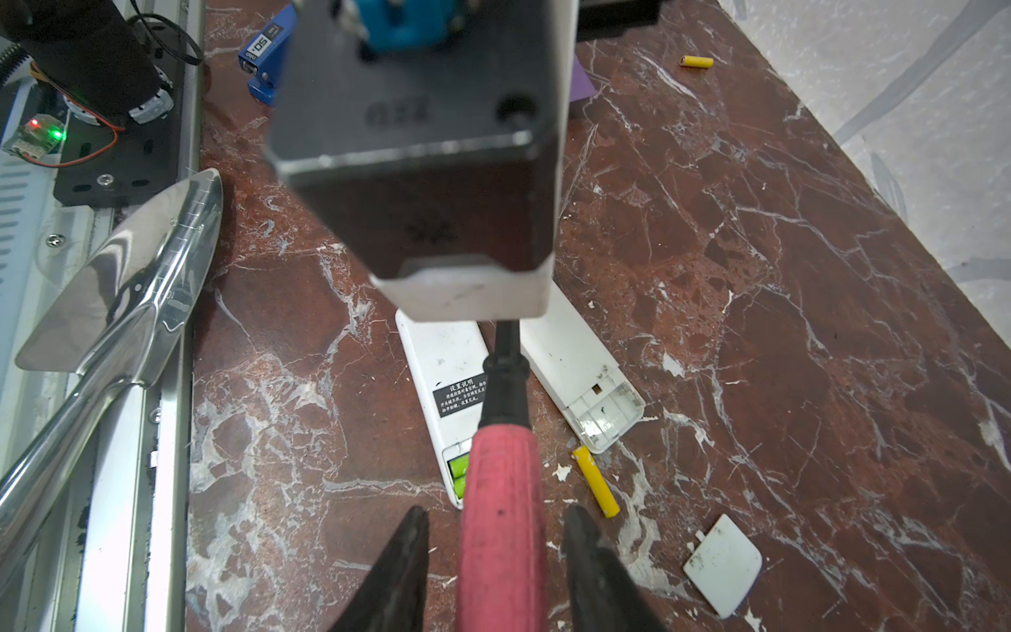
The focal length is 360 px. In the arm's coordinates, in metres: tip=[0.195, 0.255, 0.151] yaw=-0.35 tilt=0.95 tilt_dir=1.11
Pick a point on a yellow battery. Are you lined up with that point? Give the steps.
Yellow battery: at (598, 485)
Where the gripper would land if it went straight down: (488, 522)
Gap right in the picture ≈ 0.093 m
Gap up in the picture ≈ 0.018 m
Picture right, in the arm's axes = (cos(yaw), sin(yaw)) = (cos(-0.35), sin(-0.35)) = (0.939, -0.343)
Picture up, in the arm's axes = (-sin(yaw), cos(yaw)) = (0.343, 0.939)
Move = gap right × picture right + gap up × picture up = 0.093 × (0.939, -0.343) + 0.018 × (0.343, 0.939) = (0.094, -0.015) m
Goal = tip + move = (0.195, 0.255) + (0.094, -0.015) = (0.289, 0.240) m
Distance to move = √(0.094² + (-0.015)²) = 0.095 m
Lined up (within 0.02 m)? 0.095 ≥ 0.02, so no
